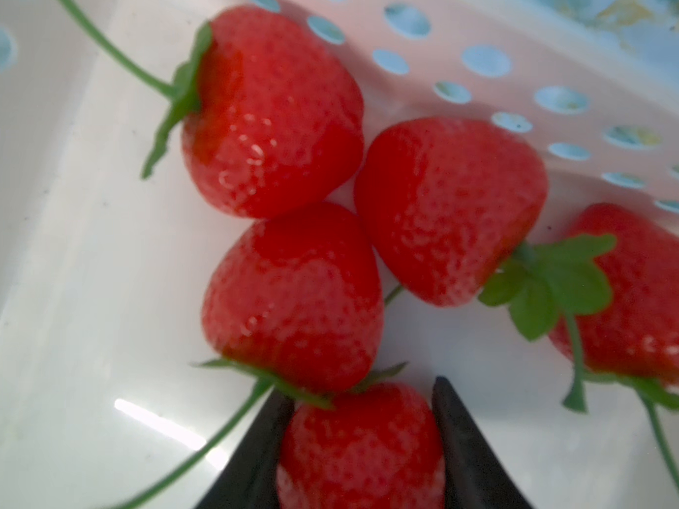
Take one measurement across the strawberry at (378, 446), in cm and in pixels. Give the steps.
True size ≈ 3.6 cm
Endpoints: (281, 446), (441, 446)
Size in the image = 441 - 281 = 160 px
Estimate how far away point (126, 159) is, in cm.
8.7
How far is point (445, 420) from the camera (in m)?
0.078
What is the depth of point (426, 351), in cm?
9.3
